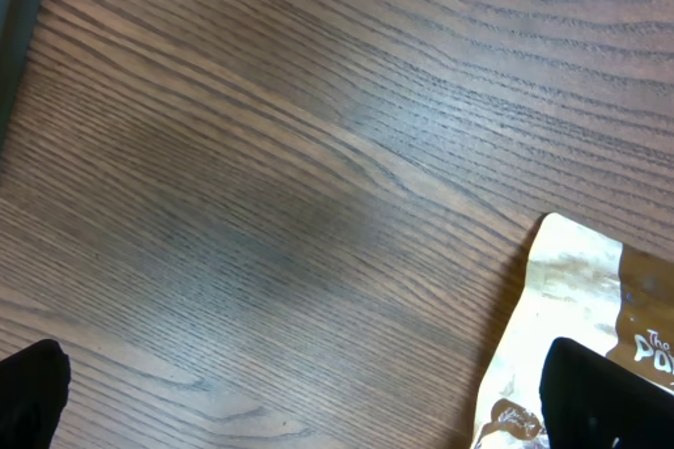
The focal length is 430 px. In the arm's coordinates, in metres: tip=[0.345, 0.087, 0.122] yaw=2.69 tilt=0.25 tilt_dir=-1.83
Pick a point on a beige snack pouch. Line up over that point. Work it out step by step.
Beige snack pouch: pixel (610, 297)
Where the gripper would land: (301, 227)
Error right in the image ≈ 0.164 m
Error up in the image ≈ -0.034 m
Image right, in the arm's axes = (cos(yaw), sin(yaw)) = (cos(2.69), sin(2.69)) = (-0.900, 0.436)
Image up, in the arm's axes = (-sin(yaw), cos(yaw)) = (-0.436, -0.900)
Move = error right * image right + error up * image up = 0.164 * (-0.900, 0.436) + (-0.034) * (-0.436, -0.900) = (-0.133, 0.102) m
Goal = tip + move = (0.345, 0.087) + (-0.133, 0.102) = (0.212, 0.189) m
Length of the move = sqrt((-0.133)^2 + 0.102^2) = 0.168 m
Lined up before moving (within 0.02 m)? 0.168 >= 0.02, so no
